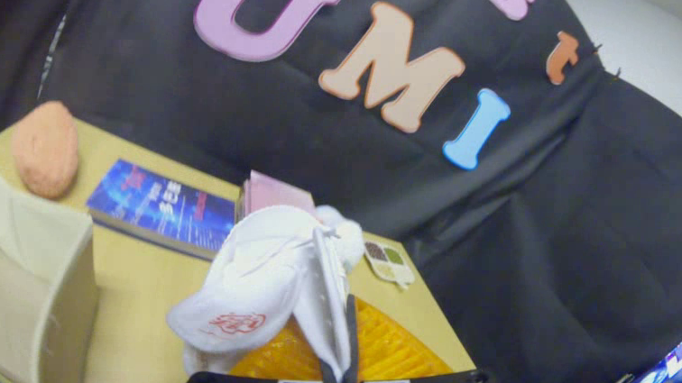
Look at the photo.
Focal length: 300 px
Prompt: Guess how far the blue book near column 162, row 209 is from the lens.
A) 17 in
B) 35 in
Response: A

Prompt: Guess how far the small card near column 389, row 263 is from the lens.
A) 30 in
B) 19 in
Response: A

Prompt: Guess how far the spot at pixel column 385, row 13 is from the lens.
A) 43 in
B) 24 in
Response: B

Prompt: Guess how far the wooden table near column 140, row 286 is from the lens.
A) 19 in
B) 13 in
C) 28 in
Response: B

